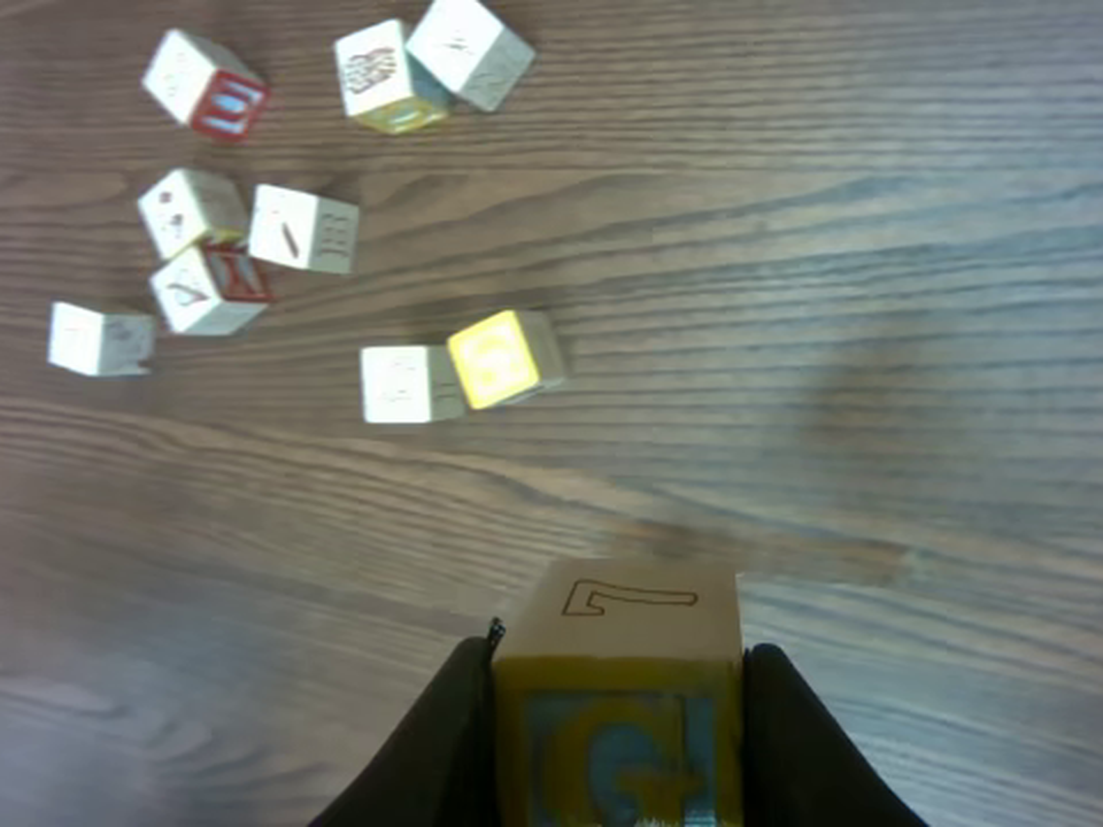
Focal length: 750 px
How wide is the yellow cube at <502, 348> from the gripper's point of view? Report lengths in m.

Approx. 0.039 meters.

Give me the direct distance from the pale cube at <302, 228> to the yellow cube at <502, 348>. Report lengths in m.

Approx. 0.104 meters.

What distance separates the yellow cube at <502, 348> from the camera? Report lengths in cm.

Approx. 27.8 centimeters.

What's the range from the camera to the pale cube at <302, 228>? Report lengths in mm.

Approx. 304 millimeters.

